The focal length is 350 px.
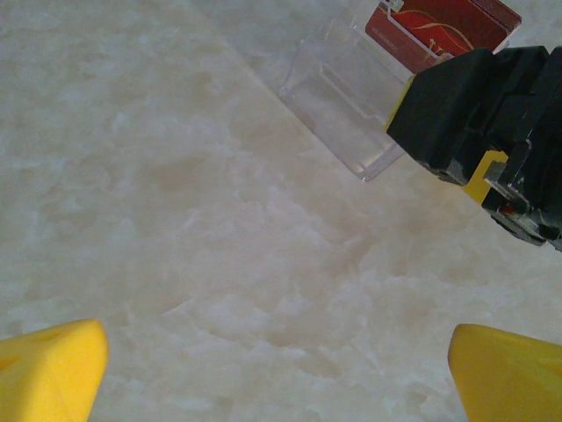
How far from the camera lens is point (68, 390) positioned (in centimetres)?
7.9

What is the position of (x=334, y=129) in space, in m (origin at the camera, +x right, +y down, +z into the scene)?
(0.048, -0.068, 0.280)

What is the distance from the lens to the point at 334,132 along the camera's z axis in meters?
0.279

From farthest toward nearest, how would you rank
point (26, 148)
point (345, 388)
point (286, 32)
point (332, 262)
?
point (286, 32), point (26, 148), point (332, 262), point (345, 388)

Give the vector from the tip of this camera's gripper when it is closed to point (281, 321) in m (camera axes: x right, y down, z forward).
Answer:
(0.003, 0.037, 0.137)

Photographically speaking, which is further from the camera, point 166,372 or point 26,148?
point 26,148

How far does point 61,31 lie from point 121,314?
261 millimetres

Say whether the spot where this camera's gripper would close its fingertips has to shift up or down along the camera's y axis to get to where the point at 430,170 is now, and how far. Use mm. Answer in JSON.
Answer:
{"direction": "up", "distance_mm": 56}

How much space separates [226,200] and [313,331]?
111 mm

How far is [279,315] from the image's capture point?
23.2 centimetres

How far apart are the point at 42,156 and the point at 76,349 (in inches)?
9.54

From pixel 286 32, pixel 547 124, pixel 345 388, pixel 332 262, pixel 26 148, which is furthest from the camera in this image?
pixel 286 32

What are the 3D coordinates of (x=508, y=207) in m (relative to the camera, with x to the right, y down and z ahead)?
(0.110, -0.003, 0.162)

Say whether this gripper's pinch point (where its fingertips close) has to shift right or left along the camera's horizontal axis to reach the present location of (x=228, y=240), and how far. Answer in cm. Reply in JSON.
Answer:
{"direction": "left", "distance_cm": 3.4}

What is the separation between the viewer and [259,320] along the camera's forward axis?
0.757 feet

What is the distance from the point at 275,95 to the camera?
0.289 meters

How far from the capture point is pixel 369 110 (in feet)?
0.939

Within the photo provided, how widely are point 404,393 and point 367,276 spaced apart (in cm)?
7.6

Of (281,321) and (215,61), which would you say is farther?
(215,61)

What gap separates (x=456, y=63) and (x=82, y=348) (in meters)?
0.191

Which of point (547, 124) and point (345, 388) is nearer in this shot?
point (547, 124)

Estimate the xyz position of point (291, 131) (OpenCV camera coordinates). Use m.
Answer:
(0.013, -0.066, 0.278)

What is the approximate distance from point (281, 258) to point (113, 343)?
124 millimetres

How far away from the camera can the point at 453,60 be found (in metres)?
0.168

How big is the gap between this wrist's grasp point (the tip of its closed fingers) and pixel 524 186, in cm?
12.4

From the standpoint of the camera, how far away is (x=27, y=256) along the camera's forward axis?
0.795ft

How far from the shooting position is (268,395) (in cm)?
21.6
